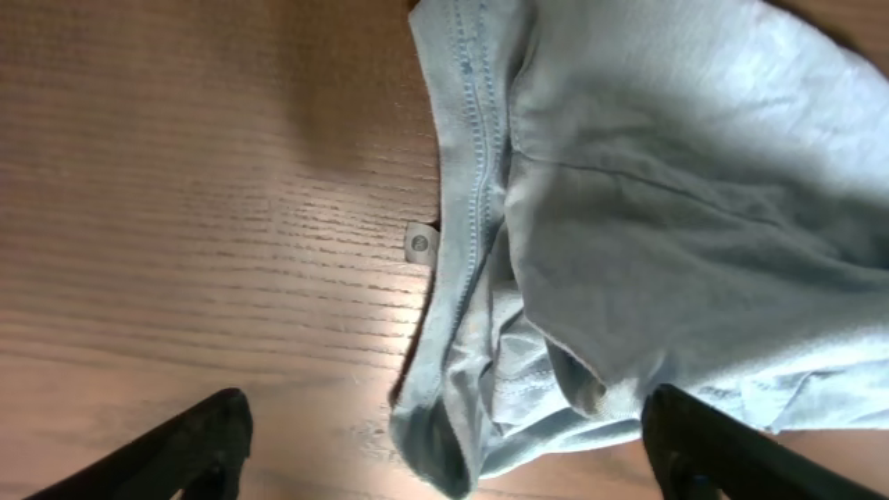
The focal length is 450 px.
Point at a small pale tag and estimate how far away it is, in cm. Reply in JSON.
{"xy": [421, 235], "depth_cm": 17.0}
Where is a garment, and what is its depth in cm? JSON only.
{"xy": [661, 127], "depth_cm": 15.9}
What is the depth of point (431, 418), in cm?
20.5
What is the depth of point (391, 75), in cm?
14.6
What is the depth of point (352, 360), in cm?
18.9
